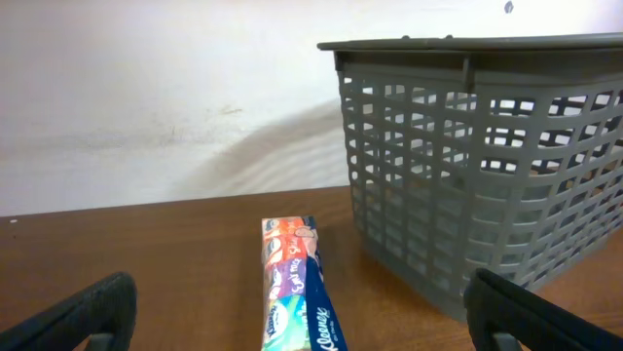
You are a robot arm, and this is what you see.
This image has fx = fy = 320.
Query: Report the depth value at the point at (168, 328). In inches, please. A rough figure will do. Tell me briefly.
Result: The camera sees the point at (168, 328) at a depth of 13in.
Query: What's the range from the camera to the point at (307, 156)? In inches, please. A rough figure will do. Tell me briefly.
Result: The point at (307, 156) lies at roughly 25in from the camera.
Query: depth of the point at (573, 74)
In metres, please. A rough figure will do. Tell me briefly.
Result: Looking through the camera, the point at (573, 74) is about 0.18m away.
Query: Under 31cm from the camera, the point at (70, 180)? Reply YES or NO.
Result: NO.
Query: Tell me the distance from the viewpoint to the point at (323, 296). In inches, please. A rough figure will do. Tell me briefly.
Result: In camera coordinates, the point at (323, 296) has a depth of 12in.
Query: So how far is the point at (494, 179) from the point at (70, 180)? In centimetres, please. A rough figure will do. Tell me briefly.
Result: Going straight from the point at (494, 179) to the point at (70, 180) covers 68cm.
